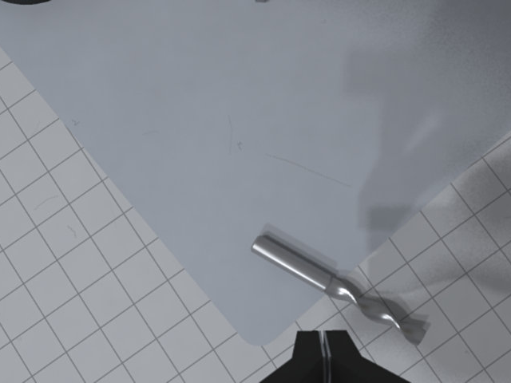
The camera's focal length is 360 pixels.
The planar move that aligns the end effector with the drill bit is ten millimetres right and twelve millimetres up.
The planar move that aligns the end effector with point [311, 148] is one millimetre left and eighty-eight millimetres up.
The planar move that aligns the end effector with point [33, 152] is one hundred sixty-five millimetres left and eighty-seven millimetres up.
The planar move that aligns the end effector with point [163, 162] is eighty-seven millimetres left and eighty millimetres up.
Depth-wise, along the approach, point [163, 162] lies in front of the fingers by sixty-nine millimetres.
